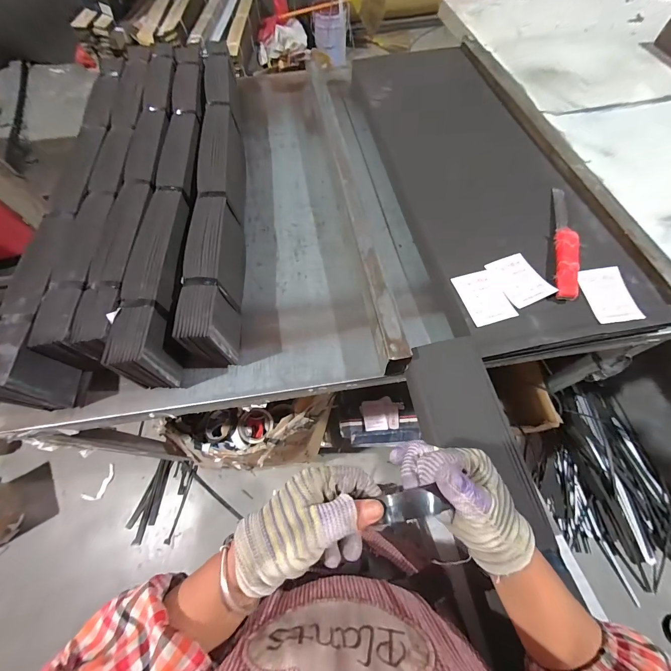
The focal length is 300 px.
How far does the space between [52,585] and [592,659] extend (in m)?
1.60

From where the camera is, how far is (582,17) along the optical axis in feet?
3.75

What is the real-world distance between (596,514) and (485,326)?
1.15 metres

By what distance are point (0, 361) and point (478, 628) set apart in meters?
0.75

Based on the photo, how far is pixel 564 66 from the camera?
99.4 cm

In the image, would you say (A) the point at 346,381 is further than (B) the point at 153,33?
No

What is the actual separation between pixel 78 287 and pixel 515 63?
4.699 feet

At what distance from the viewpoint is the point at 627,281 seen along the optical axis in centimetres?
52.9

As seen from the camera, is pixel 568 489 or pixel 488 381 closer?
pixel 488 381

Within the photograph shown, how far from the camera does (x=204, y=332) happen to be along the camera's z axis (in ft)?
1.50

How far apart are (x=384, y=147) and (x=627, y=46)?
3.303ft

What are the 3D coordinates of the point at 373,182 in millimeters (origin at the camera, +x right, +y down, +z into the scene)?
(99, -392, 772)

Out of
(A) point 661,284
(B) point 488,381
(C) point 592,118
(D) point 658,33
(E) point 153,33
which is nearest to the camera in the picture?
(B) point 488,381

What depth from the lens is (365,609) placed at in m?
0.26

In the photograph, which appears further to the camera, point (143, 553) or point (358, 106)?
point (143, 553)

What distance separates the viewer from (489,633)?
1.257 feet

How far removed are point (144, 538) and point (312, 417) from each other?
0.89 m

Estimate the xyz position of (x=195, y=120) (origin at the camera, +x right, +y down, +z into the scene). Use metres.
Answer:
(-0.347, -0.533, 0.747)

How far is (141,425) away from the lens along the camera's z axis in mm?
1273

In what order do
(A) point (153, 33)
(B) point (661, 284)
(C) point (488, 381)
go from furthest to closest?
(A) point (153, 33)
(B) point (661, 284)
(C) point (488, 381)

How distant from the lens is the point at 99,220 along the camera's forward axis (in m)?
0.57

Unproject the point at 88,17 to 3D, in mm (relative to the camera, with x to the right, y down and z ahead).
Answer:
(-1458, -1873, 1772)

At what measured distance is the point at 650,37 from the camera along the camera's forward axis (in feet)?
3.32
